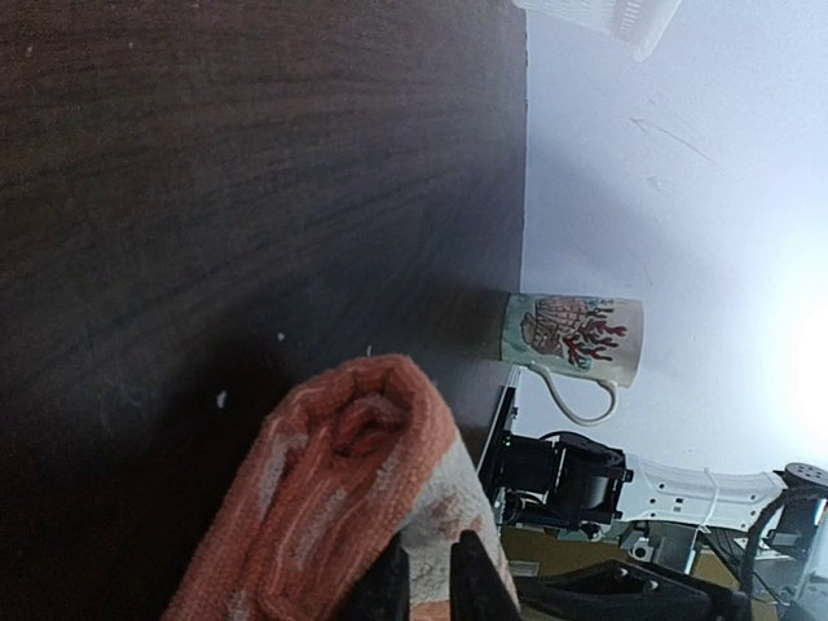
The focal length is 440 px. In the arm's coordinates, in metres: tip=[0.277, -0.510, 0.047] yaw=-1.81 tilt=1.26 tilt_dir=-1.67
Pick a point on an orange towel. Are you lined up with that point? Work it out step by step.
Orange towel: pixel (360, 459)
Spot straight below the gripper: (429, 549)
Gap right in the picture ≈ -0.006 m
Gap up in the picture ≈ 0.027 m
Picture right, in the arm's axes = (cos(yaw), sin(yaw)) = (cos(-1.81), sin(-1.81)) = (-0.237, -0.972)
Picture up, in the arm's axes = (-sin(yaw), cos(yaw)) = (0.972, -0.237)
Move = gap right × picture right + gap up × picture up = -0.006 × (-0.237, -0.972) + 0.027 × (0.972, -0.237) = (0.028, -0.001) m
Goal = tip + move = (0.277, -0.510) + (0.028, -0.001) = (0.305, -0.511) m
Length of the move = √(0.028² + (-0.001)²) = 0.028 m
Lined up (within 0.02 m)? 0.028 ≥ 0.02, so no
